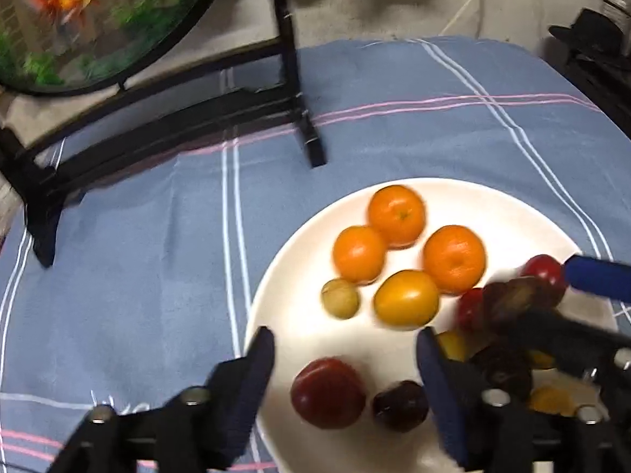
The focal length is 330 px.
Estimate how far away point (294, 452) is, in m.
0.155
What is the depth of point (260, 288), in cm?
20.4
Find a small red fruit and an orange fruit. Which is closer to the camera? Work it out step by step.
Small red fruit: at (327, 394), depth ≈ 15.8 cm
Orange fruit: at (453, 252), depth ≈ 20.3 cm
Compare the depths: 15.8 < 20.3
Closer: small red fruit
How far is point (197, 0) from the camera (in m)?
0.210
